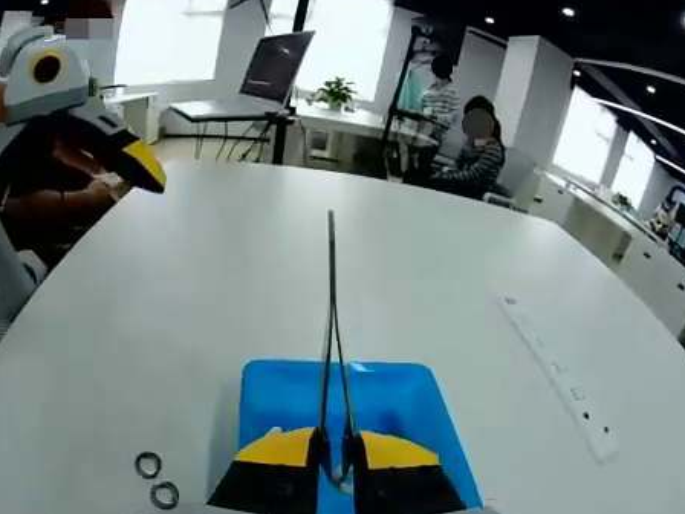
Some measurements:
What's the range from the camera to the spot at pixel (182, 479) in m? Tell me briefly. 0.143 m from the camera.
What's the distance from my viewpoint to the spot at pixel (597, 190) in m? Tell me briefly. The depth is 4.070 m.
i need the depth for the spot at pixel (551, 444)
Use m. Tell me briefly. Looks like 0.207 m.
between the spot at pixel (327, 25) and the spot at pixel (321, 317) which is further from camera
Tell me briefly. I'd go with the spot at pixel (327, 25).
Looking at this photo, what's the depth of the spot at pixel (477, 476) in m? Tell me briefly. Looks like 0.179 m.
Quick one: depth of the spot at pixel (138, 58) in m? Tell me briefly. The depth is 3.258 m.
